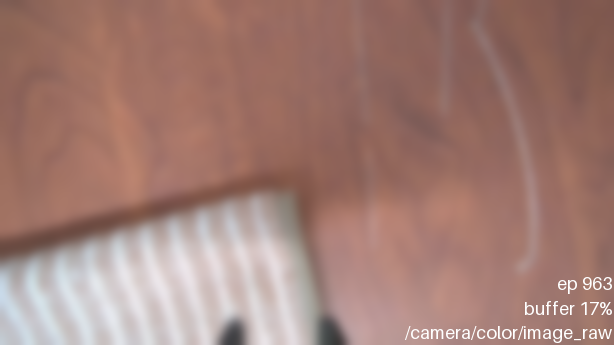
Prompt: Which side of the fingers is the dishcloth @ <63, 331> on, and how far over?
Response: The left-right offset of the dishcloth @ <63, 331> with respect to the end effector is 111 mm left.

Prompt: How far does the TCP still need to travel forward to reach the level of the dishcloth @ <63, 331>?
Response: The gripper's remaining advance to be level with the dishcloth @ <63, 331> is 43 mm.

